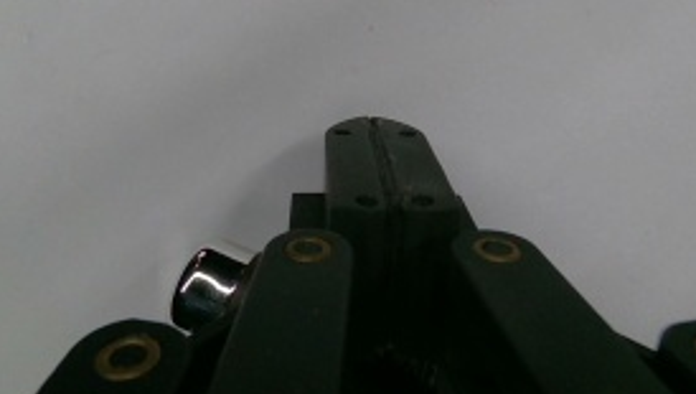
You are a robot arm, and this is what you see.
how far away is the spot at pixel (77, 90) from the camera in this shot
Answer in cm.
12.1 cm
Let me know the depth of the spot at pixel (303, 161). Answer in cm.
11.4 cm
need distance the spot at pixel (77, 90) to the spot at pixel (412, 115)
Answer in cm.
7.5 cm
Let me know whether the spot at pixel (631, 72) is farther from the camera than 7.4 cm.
yes
